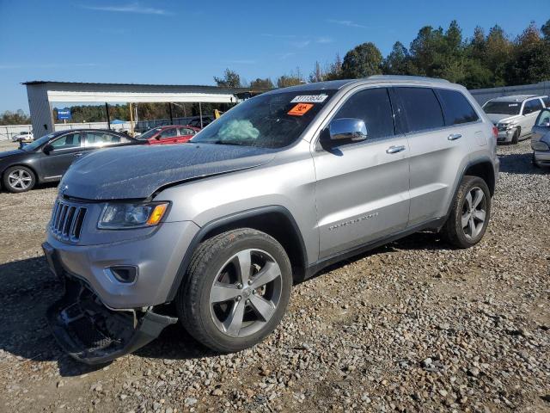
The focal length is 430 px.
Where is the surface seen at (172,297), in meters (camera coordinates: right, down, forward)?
(-0.63, 0.56, 2.65)

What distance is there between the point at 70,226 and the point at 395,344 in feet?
7.66

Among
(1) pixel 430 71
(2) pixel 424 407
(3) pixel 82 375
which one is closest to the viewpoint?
(2) pixel 424 407

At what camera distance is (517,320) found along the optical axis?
3273 mm

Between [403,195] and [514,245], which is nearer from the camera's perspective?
[403,195]

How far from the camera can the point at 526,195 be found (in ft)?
25.0

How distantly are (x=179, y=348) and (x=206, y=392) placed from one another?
0.57 metres

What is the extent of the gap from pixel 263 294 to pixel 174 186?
41.8 inches

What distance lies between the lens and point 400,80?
4273 mm

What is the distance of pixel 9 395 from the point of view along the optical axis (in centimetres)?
263

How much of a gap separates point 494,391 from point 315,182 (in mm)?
1739

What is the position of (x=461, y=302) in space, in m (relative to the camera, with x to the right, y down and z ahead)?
(1.56, 0.80, 3.62)

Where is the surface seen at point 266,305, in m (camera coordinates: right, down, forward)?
(-0.06, 0.69, 3.04)

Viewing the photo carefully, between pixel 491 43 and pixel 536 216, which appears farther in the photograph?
pixel 491 43

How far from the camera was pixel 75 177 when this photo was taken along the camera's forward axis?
9.98 feet

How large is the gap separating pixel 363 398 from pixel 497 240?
3547 mm

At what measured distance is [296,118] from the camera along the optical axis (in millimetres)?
3580

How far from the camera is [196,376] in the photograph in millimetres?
2746

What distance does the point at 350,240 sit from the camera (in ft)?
11.7

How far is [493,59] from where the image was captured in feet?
168

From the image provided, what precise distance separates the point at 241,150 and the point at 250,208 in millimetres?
621

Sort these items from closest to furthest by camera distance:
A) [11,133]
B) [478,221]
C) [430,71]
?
1. [478,221]
2. [430,71]
3. [11,133]

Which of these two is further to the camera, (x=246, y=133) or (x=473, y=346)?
(x=246, y=133)
